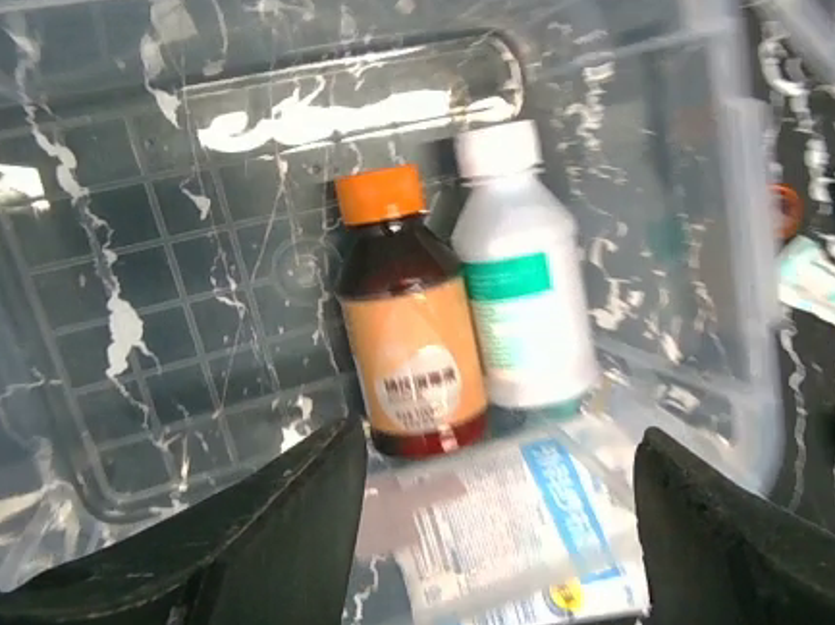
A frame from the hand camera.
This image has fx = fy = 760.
Which direction should the white bottle at column 515, row 236 be nudged, right or left, to bring it sideways toward the small orange cap at column 384, row 193 in the picture? -> left
If the arm must stay on the far side of the small orange cap at column 384, row 193 from the white bottle at column 515, row 236, which side of the small orange cap at column 384, row 193 should it be on, right or left? -> left
